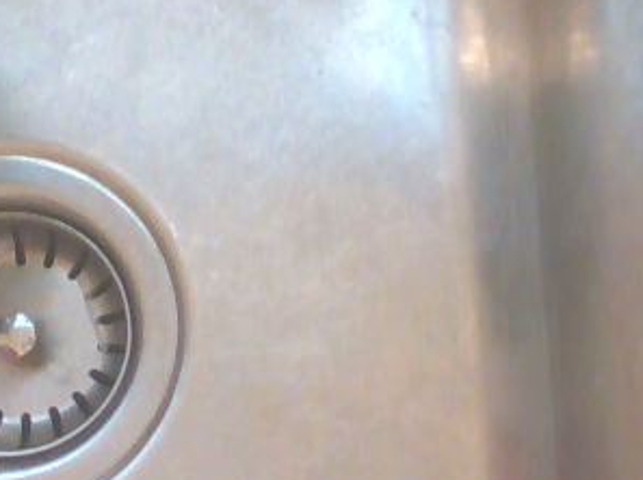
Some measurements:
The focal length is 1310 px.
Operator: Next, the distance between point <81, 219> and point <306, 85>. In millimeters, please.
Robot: 79mm.
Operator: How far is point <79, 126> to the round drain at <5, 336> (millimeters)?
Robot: 67mm.
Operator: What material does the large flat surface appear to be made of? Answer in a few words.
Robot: Brushed stainless steel
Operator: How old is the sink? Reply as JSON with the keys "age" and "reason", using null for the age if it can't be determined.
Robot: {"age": null, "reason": "The photo doesn't show how old the sink is."}
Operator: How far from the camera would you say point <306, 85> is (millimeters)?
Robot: 398mm.
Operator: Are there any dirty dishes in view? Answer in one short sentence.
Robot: No, there are no dishes in view.
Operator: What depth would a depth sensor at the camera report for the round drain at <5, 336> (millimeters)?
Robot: 388mm.
